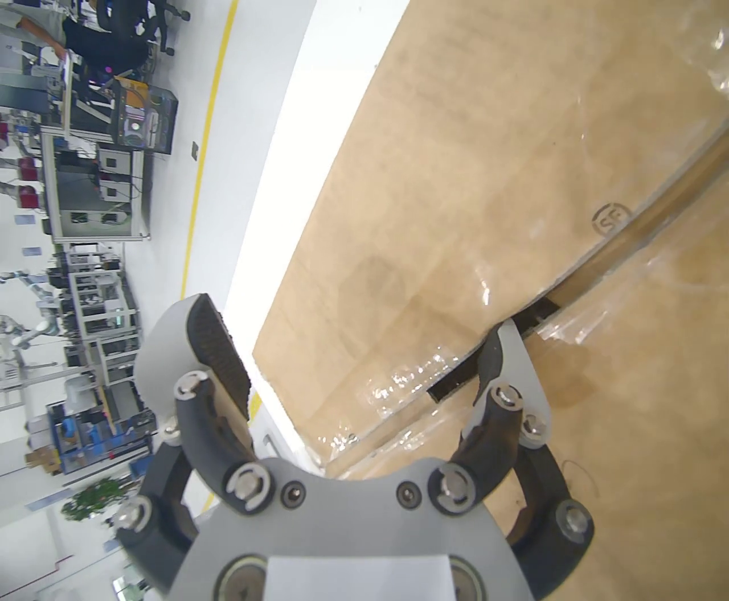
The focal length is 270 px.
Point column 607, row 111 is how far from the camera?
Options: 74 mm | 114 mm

74 mm

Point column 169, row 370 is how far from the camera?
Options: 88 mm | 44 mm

88 mm

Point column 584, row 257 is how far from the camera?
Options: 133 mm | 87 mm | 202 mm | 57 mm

87 mm

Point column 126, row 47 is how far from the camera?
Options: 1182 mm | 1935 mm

1935 mm

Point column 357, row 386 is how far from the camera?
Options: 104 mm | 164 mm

164 mm

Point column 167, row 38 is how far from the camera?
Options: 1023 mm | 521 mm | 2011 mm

2011 mm

